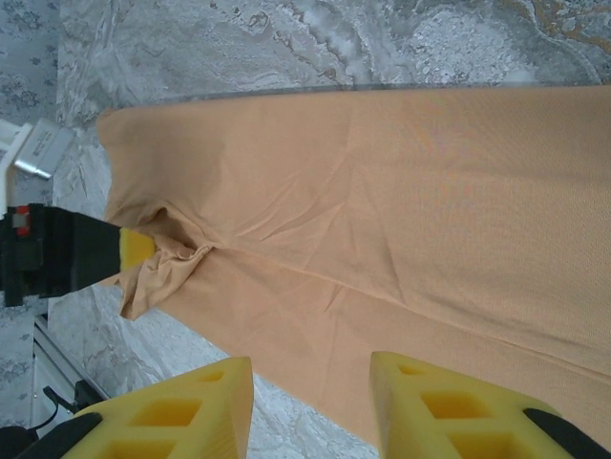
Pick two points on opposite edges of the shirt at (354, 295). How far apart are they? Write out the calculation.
Actual size ≈ 21.7 cm
Edges: (354, 93), (354, 433)
Size in the image = 433 - 93 = 340 px
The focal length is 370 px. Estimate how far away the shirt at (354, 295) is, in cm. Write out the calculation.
Distance from the camera = focal length · actual size / size in the image = 370 · 21.7 / 340 = 23.6 cm
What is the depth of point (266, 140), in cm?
28.0
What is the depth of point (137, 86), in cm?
40.0
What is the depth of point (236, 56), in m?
0.30
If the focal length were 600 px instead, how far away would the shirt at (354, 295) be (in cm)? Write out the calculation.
Distance from the camera = focal length · actual size / size in the image = 600 · 21.7 / 340 = 38.3 cm
